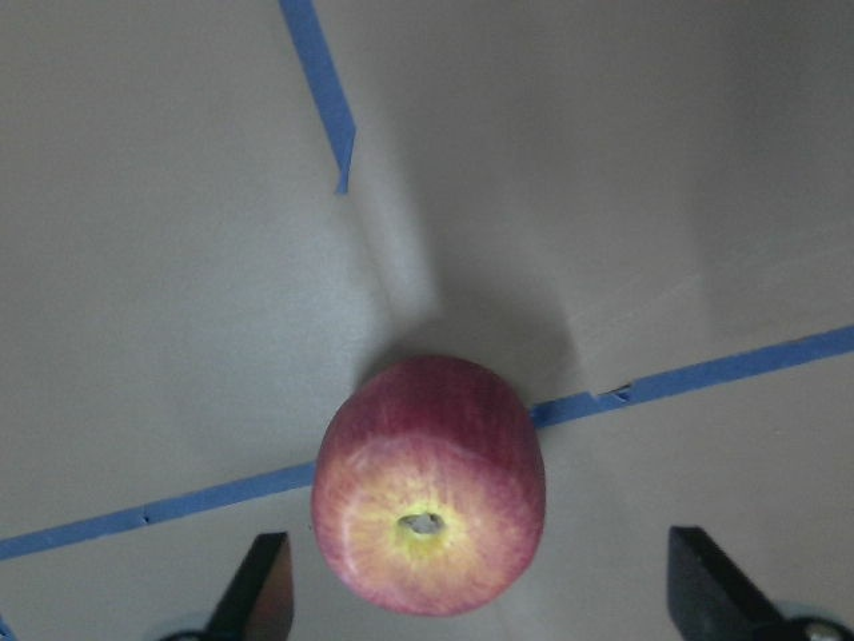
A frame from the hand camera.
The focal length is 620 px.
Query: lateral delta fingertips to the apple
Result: 12mm left
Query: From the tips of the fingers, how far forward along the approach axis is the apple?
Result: 16mm
